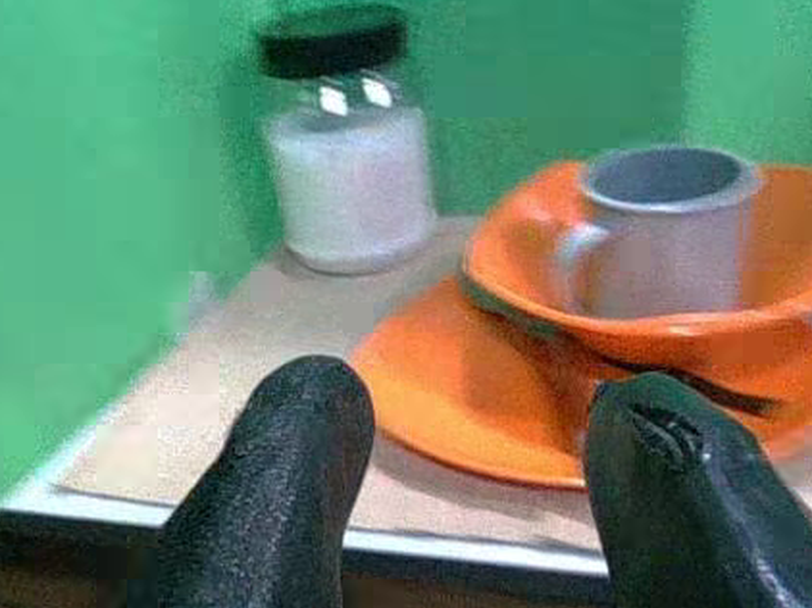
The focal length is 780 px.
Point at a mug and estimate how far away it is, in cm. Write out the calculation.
Pixel: (659, 245)
Opposite edges: (586, 219), (743, 249)
Size in pixels = sqrt((743 - 586)^2 + (249 - 219)^2) = 160 px
True size: about 7.6 cm
Distance from the camera = focal length * true size / size in pixels = 780 * 7.6 / 160 = 37.0 cm
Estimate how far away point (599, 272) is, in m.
0.377
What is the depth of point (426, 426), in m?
0.357
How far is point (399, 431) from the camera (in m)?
0.349
